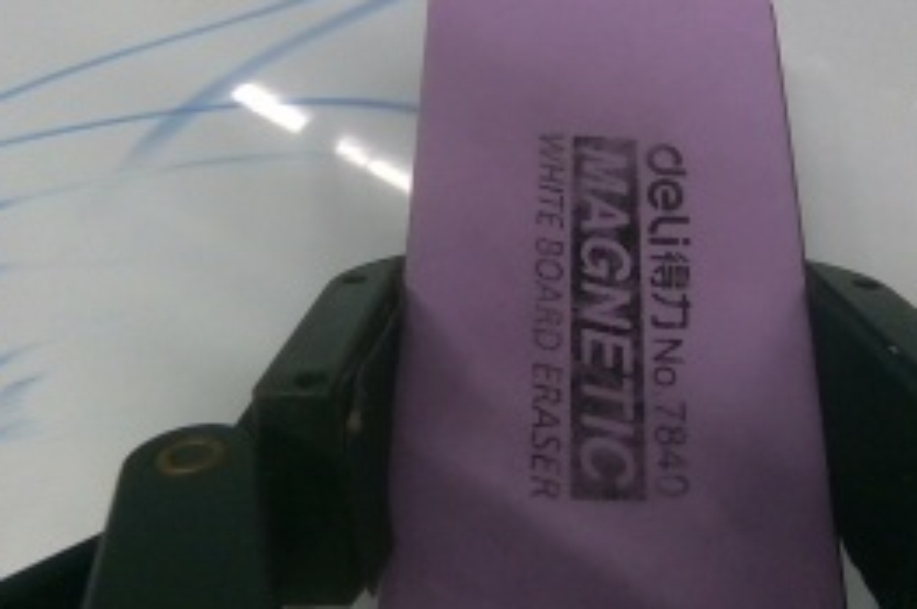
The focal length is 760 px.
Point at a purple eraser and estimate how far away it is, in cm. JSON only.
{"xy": [614, 568], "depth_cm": 7.4}
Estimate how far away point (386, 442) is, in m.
0.08
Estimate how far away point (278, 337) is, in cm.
11.9
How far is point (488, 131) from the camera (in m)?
0.09
